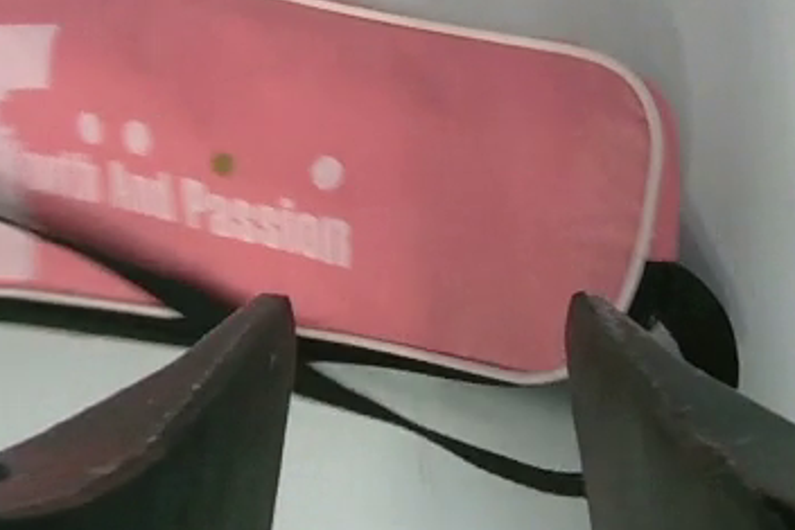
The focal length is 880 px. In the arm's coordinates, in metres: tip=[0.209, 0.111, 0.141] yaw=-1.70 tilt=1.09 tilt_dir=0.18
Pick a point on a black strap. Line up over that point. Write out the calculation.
Black strap: at (676, 298)
Where the gripper would land: (641, 300)
Gap right in the image ≈ 0.014 m
Gap up in the image ≈ 0.001 m
Image right, in the arm's axes = (cos(yaw), sin(yaw)) = (cos(-1.70), sin(-1.70)) = (-0.129, -0.992)
Image up, in the arm's axes = (-sin(yaw), cos(yaw)) = (0.992, -0.129)
Move = gap right × image right + gap up × image up = 0.014 × (-0.129, -0.992) + 0.001 × (0.992, -0.129) = (-0.001, -0.014) m
Target = tip + move = (0.209, 0.111) + (-0.001, -0.014) = (0.208, 0.097) m
Length of the move = √((-0.001)² + (-0.014)²) = 0.014 m
Lined up already (within 0.02 m)? 0.014 < 0.02, so yes
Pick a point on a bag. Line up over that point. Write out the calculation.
Bag: at (430, 183)
Where the gripper would land: (641, 300)
Gap right in the image ≈ -0.049 m
Gap up in the image ≈ 0.034 m
Image right, in the arm's axes = (cos(yaw), sin(yaw)) = (cos(-1.70), sin(-1.70)) = (-0.129, -0.992)
Image up, in the arm's axes = (-sin(yaw), cos(yaw)) = (0.992, -0.129)
Move = gap right × image right + gap up × image up = -0.049 × (-0.129, -0.992) + 0.034 × (0.992, -0.129) = (0.040, 0.044) m
Target = tip + move = (0.209, 0.111) + (0.040, 0.044) = (0.249, 0.155) m
Length of the move = √(0.040² + 0.044²) = 0.059 m
Lined up already (within 0.02 m)? 0.059 ≥ 0.02, so no
